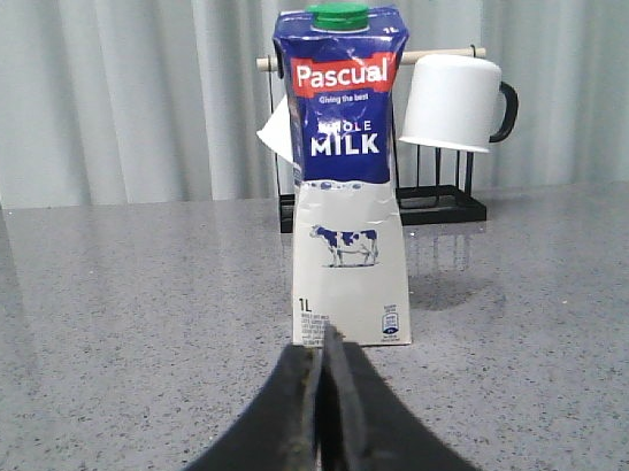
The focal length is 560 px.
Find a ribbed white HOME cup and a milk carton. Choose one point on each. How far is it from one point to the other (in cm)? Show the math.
Ribbed white HOME cup: at (454, 89), depth ≈ 54.3 cm
Milk carton: at (339, 51), depth ≈ 29.7 cm
Difference in the image plane ≈ 12.9 cm
Depth difference = 54.3 − 29.7 = 24.6 cm
Total distance = √(difference in the image plane² + depth difference²) = √(12.9² + 24.6²) = 27.8 cm
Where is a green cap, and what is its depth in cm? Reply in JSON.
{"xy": [324, 20], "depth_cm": 30.2}
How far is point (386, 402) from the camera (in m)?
0.09
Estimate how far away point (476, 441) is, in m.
0.26
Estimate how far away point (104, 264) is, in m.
0.54
